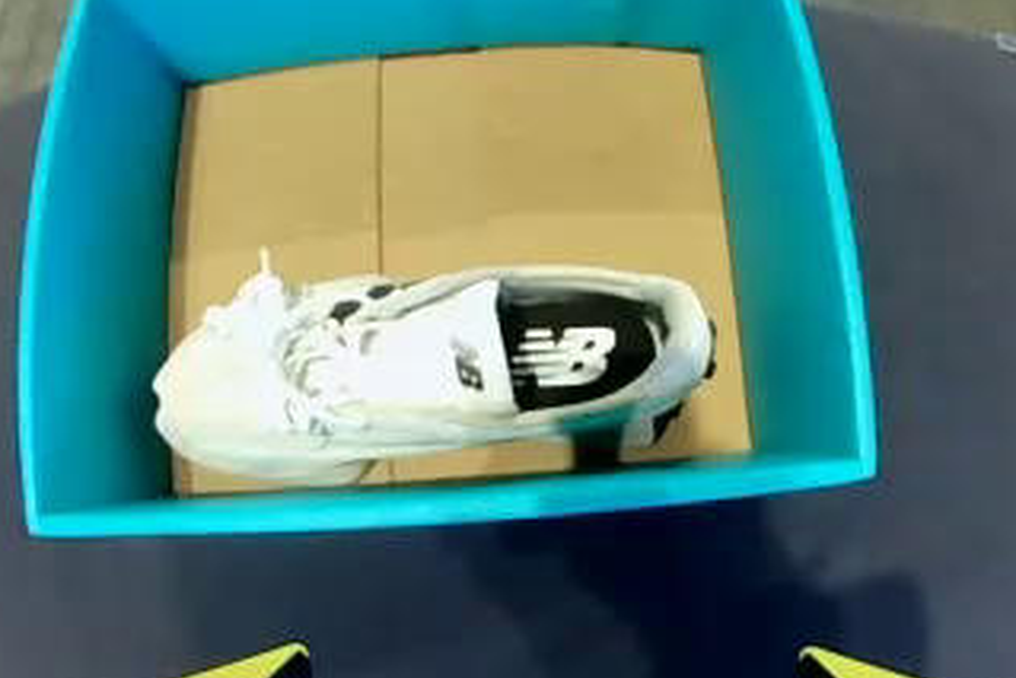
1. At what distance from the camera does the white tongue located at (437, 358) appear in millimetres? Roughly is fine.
Maybe 272 mm.
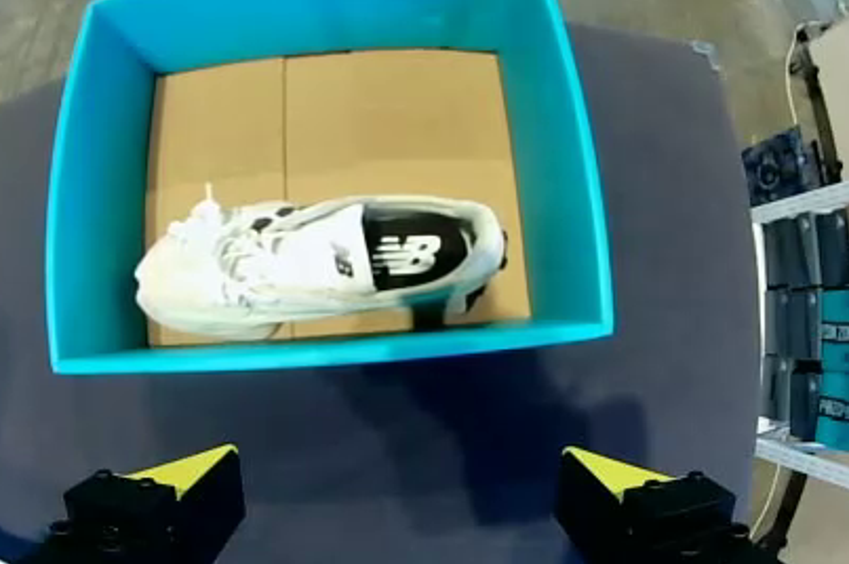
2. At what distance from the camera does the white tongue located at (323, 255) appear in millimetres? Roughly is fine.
Maybe 272 mm.
